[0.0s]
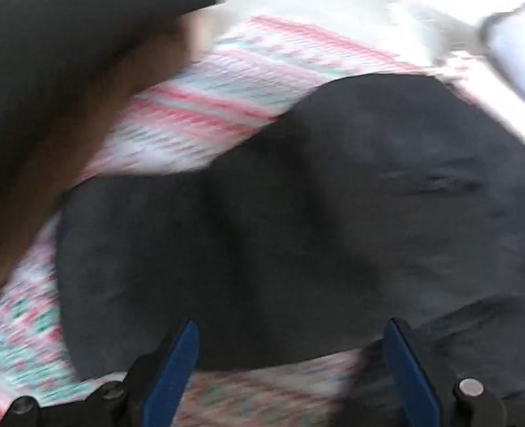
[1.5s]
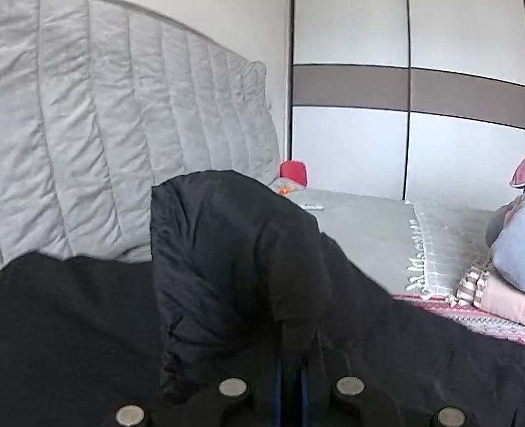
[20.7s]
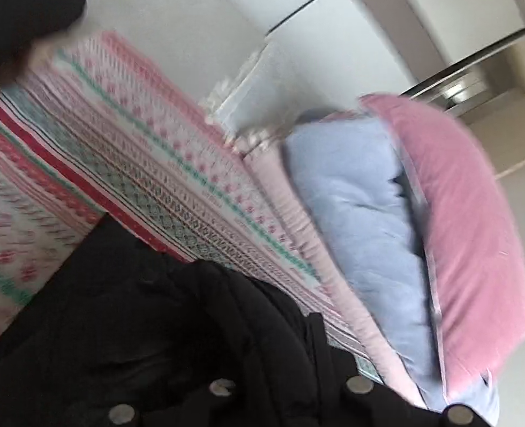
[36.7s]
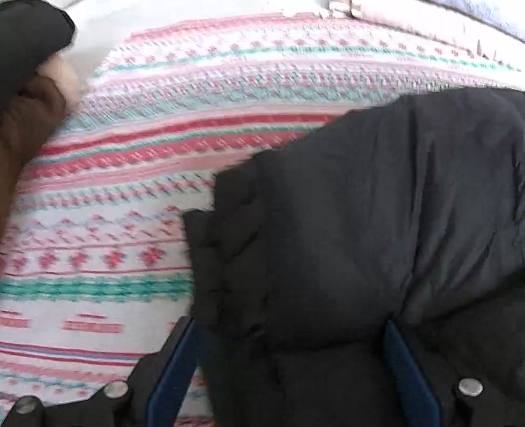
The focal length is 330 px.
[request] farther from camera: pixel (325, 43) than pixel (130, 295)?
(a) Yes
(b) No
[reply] (a)
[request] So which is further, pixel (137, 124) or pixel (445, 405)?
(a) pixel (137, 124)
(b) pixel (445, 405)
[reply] (a)
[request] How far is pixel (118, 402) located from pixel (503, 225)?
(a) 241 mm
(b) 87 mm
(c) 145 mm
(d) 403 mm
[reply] (c)
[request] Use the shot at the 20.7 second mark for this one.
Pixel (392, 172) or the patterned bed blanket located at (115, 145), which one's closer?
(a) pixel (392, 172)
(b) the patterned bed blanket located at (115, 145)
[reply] (b)
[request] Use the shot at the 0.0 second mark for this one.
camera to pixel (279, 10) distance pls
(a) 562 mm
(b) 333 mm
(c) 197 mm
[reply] (a)
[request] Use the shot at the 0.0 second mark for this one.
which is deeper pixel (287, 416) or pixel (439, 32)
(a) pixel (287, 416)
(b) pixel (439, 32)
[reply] (b)
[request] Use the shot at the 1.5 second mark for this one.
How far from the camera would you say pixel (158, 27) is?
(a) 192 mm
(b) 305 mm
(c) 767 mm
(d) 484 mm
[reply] (c)
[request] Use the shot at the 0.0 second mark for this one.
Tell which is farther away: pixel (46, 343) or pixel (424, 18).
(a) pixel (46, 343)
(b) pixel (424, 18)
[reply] (b)
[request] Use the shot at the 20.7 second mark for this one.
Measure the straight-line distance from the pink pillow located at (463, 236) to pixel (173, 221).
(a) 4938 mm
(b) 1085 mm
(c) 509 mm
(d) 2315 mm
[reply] (c)
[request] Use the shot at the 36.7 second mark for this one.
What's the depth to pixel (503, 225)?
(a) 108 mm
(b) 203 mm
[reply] (a)
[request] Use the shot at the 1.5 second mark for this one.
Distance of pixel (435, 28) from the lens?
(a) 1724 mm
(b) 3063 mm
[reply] (a)
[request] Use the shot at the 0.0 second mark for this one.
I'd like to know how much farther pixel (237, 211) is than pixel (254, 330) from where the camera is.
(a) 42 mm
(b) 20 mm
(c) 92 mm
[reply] (a)
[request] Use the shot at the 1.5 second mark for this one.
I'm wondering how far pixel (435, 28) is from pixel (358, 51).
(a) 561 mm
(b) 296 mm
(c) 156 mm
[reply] (a)
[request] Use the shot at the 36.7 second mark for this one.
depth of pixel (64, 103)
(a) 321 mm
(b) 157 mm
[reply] (a)
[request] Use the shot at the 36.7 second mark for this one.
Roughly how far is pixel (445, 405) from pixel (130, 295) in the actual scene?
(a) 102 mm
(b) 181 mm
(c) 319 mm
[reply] (b)
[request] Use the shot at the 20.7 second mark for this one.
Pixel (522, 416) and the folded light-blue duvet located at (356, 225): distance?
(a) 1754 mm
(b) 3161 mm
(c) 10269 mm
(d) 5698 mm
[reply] (a)
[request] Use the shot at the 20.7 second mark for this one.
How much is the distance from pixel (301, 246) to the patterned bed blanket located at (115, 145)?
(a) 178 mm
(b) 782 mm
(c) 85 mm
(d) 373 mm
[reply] (d)
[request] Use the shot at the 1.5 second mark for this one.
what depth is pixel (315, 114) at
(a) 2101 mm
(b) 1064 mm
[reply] (a)
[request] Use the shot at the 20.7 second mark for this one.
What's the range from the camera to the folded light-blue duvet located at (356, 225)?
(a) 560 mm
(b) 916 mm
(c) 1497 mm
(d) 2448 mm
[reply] (a)
